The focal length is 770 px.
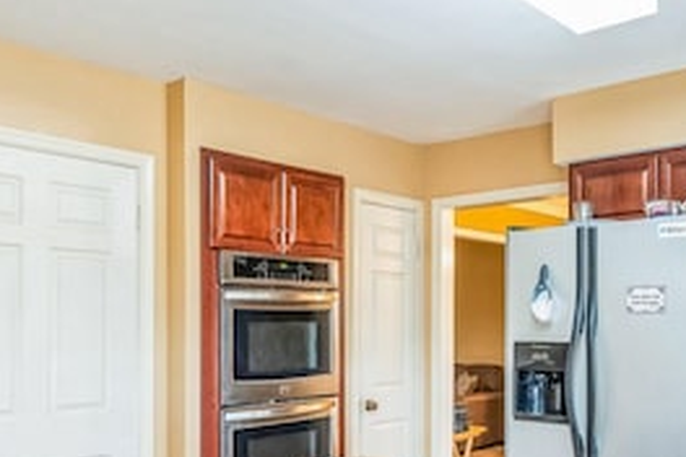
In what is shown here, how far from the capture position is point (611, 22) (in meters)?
2.52

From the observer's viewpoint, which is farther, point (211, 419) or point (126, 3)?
point (211, 419)

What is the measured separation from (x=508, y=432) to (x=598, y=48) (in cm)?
160

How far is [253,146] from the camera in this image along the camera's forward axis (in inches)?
150

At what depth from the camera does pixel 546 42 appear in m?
2.97

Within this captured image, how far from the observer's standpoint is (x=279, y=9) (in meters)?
2.82

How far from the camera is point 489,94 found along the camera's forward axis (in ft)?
11.9

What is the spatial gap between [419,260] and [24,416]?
2223 mm

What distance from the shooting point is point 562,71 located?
3271 millimetres

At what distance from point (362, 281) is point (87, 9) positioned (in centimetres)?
189

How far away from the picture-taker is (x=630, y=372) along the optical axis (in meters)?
2.71

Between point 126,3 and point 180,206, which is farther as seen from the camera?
point 180,206

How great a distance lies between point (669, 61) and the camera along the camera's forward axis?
308cm

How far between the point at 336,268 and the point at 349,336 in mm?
360

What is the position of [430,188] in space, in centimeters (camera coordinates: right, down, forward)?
(54, -23, 462)

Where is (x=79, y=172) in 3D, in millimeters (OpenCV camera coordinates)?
(-1030, -202, 3391)

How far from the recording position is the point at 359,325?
4.12m

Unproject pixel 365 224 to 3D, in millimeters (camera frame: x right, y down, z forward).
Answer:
(144, -8, 4260)

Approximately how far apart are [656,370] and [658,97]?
1255 mm

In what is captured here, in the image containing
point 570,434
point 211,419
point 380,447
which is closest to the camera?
point 570,434

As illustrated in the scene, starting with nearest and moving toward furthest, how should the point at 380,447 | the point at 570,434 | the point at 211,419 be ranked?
the point at 570,434 → the point at 211,419 → the point at 380,447

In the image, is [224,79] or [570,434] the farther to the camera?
[224,79]

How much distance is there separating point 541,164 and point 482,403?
4072 millimetres
